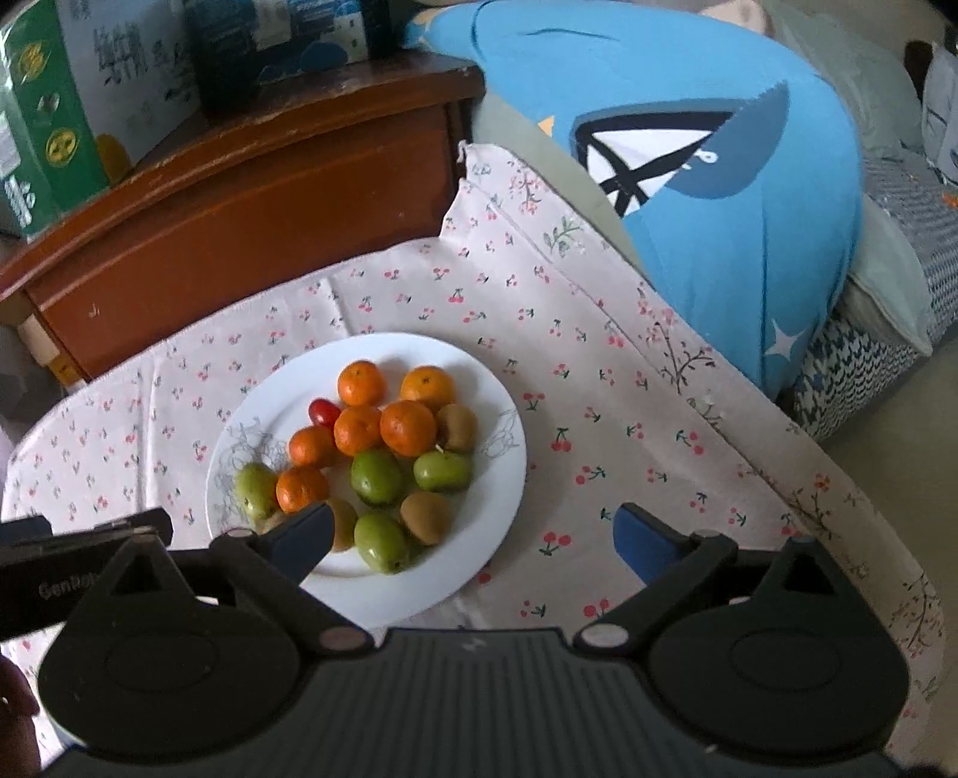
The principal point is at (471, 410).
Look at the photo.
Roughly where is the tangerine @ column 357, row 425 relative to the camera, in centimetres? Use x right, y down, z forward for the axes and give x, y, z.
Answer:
(-6.6, 1.3, 24.9)
